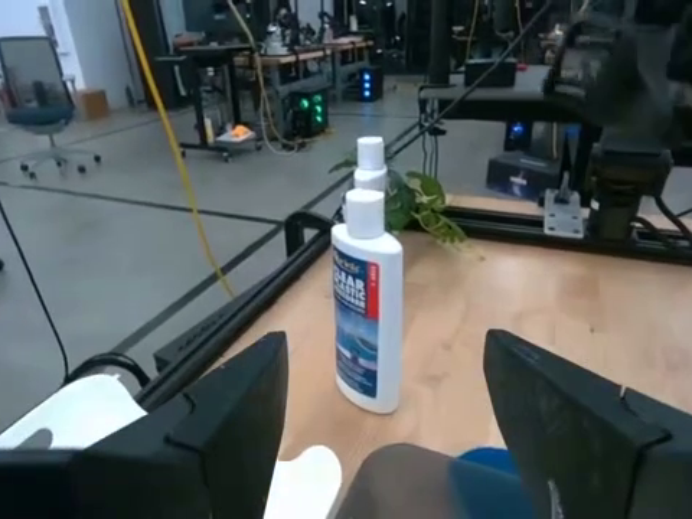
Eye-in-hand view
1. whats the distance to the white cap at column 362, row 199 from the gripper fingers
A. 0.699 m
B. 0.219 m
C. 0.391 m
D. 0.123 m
B. 0.219 m
